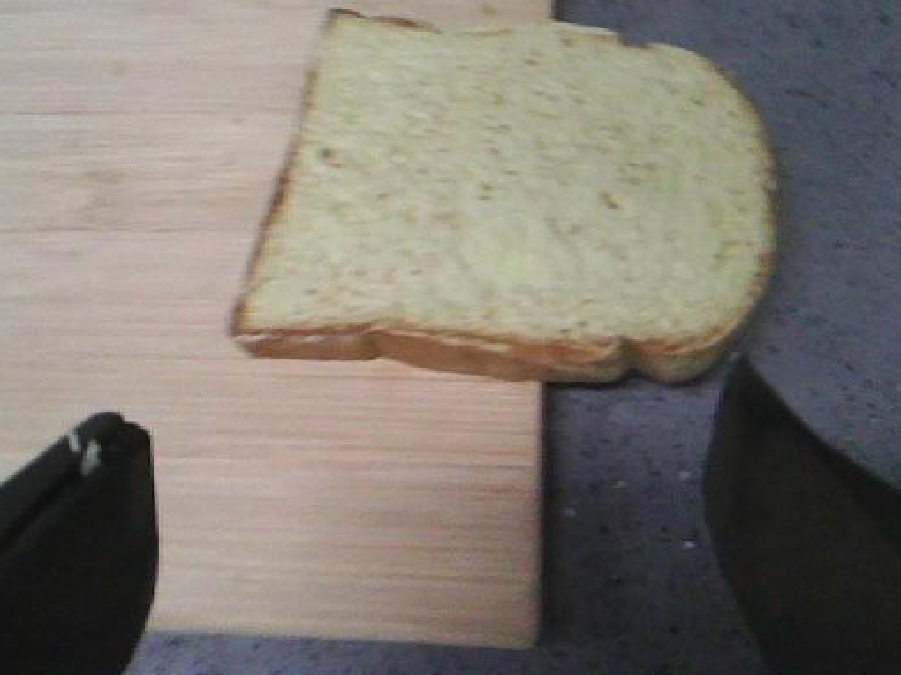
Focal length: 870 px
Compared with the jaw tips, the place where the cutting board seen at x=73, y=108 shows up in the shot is higher.
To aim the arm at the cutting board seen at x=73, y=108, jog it 11.9cm left and 0.5cm up.
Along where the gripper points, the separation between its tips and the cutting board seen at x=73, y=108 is 19.6cm.
